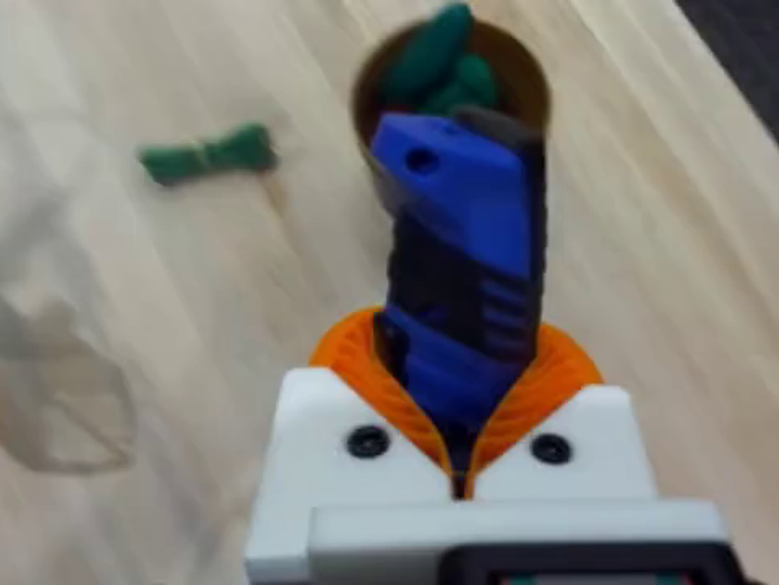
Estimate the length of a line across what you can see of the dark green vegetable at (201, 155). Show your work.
Real size ≈ 9.6 cm
Edges: (143, 165), (272, 144)
Size in the image = sqrt((272 - 143)^2 + (165 - 144)^2) = 131 px
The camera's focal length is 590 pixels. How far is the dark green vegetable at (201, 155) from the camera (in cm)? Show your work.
Distance = focal length * real size / size in the image = 590 * 9.6 / 131 = 43.2 cm
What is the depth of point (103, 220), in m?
0.46
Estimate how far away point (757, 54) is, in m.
1.63
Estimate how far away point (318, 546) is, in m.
0.10
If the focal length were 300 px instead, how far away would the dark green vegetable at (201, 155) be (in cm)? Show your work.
Distance = focal length * real size / size in the image = 300 * 9.6 / 131 = 22.0 cm
